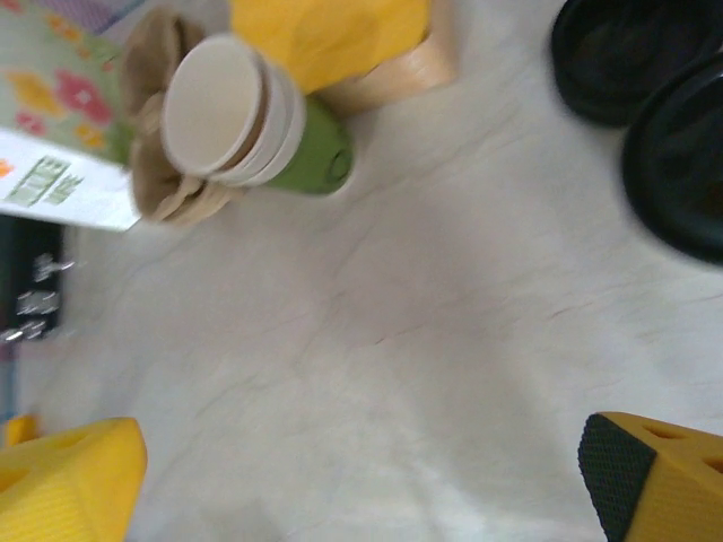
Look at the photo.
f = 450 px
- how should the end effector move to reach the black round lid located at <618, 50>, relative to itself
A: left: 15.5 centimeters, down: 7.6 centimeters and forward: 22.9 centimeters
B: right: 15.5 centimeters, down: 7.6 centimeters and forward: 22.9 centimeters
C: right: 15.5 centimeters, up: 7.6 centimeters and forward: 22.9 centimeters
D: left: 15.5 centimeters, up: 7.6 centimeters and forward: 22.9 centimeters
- C
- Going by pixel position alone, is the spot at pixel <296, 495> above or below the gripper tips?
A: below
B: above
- A
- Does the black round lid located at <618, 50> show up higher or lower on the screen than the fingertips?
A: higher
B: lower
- A
